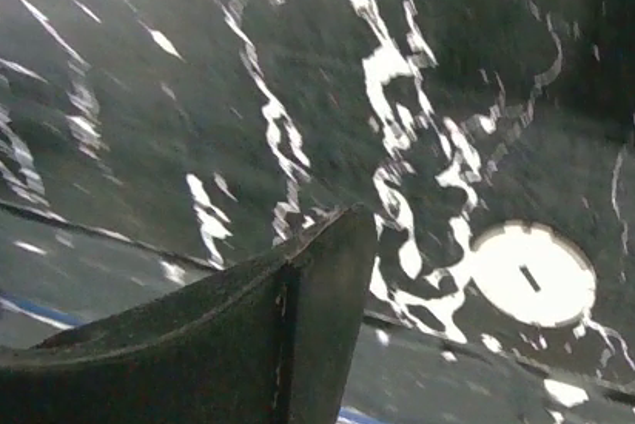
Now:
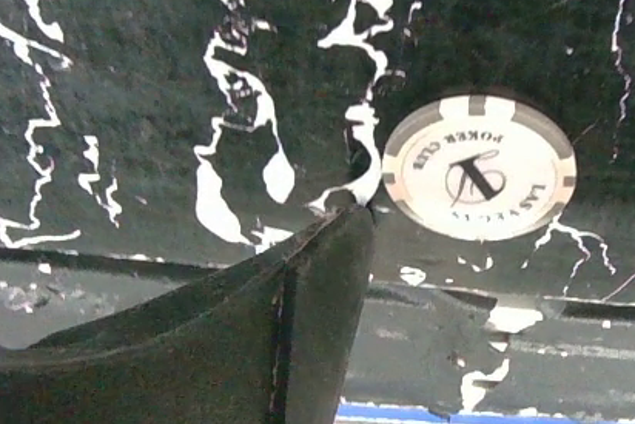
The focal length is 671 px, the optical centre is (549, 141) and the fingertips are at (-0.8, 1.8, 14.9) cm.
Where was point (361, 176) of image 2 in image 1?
[457, 264]
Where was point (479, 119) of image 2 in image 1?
[529, 236]
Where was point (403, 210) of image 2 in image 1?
[484, 294]
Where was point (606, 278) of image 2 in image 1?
[628, 371]
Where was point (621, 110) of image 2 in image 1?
[623, 245]
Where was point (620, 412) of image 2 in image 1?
out of view
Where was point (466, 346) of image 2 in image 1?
[529, 408]
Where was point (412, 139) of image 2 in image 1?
[486, 243]
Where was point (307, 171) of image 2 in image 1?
[426, 256]
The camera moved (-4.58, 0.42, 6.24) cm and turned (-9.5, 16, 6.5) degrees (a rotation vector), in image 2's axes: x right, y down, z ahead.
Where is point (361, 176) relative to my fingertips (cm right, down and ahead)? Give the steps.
In image 1: (457, 264)
Lens distortion: small
With the camera's turn undone = (457, 264) rotated by (9.5, -16, -6.5) degrees = (266, 177)
Disparity in x = 266 - 361 = -95 px
Pixels from centre = 266 - 549 = -283 px
Depth = (focal length * move right - pixels from centre * move ahead) / disparity = (671 * (-4.58) - (-283) * 6.24) / (-95) = (-3073.18 - (-1765.92)) / (-95) = -1307.26 / (-95) = 13.8 cm
Right of the camera = (x - centre x) * depth / focal length = (361 - 549) * 13.8 / 671 = -3.9 cm
Down from the camera = (y - centre y) * depth / focal length = (176 - 141) * 13.8 / 671 = 0.7 cm
Offset = (right, down, depth) - fingertips = (-3.9, 0.7, 13.8) - (-0.8, 1.8, 14.9) = (-3.1, -1.1, -1.1) cm
If I closed now, would that point be between the fingertips? maybe
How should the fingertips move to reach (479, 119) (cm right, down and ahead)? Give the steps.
In image 1: (529, 236)
Lens distortion: small
With the camera's turn undone = (529, 236) rotated by (9.5, -16, -6.5) degrees = (341, 138)
Disparity in x = 341 - 479 = -138 px
Pixels from centre = 341 - 549 = -208 px
Depth = (focal length * move right - pixels from centre * move ahead) / disparity = (671 * (-4.58) - (-208) * 6.24) / (-138) = (-3073.18 - (-1297.92)) / (-138) = -1775.26 / (-138) = 12.9 cm
Right of the camera = (x - centre x) * depth / focal length = (479 - 549) * 12.9 / 671 = -1.3 cm
Down from the camera = (y - centre y) * depth / focal length = (119 - 141) * 12.9 / 671 = -0.4 cm
Offset = (right, down, depth) - fingertips = (-1.3, -0.4, 12.9) - (-0.8, 1.8, 14.9) = (-0.5, -2.2, -2.0) cm
If I closed now, would that point be between the fingertips? no
